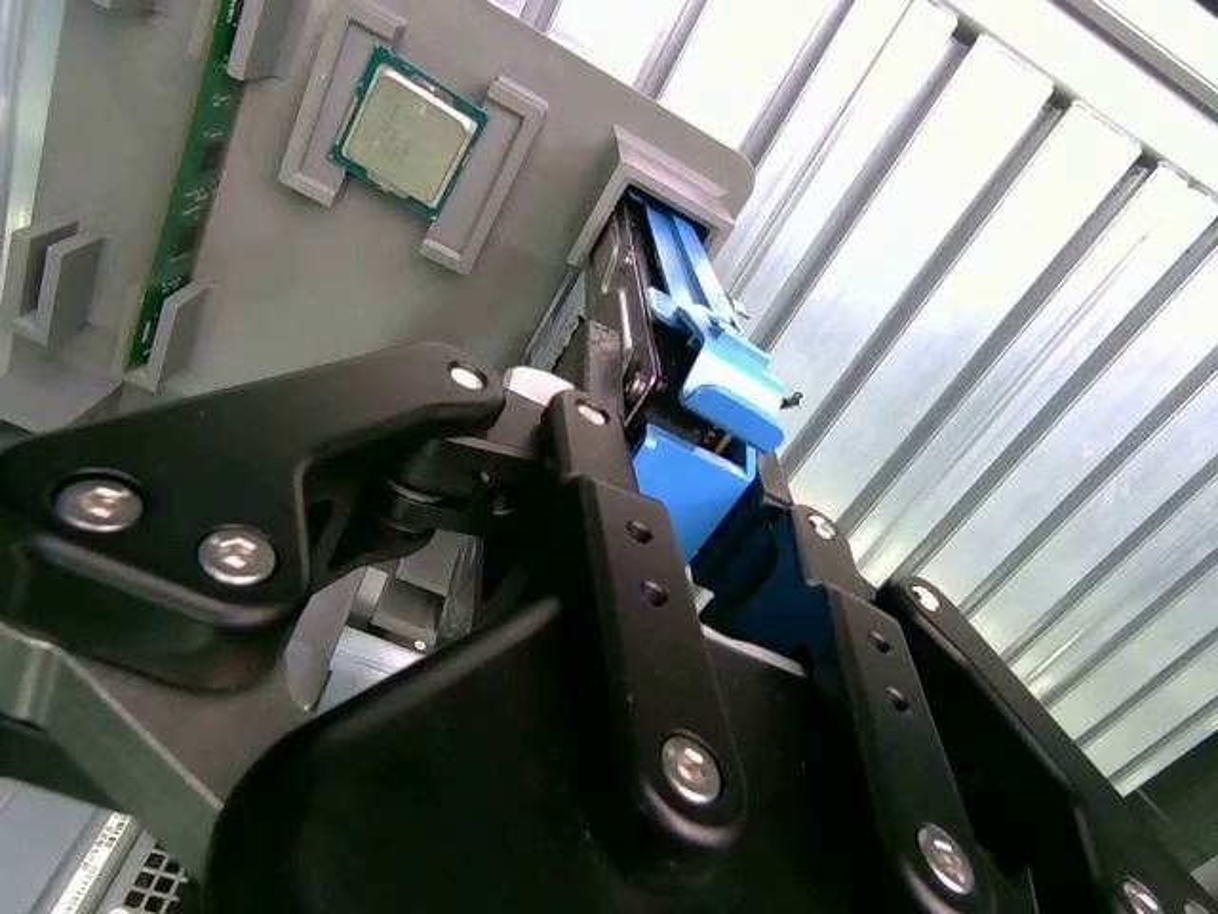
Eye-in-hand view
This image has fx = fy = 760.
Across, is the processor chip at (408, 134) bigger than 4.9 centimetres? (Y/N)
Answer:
N
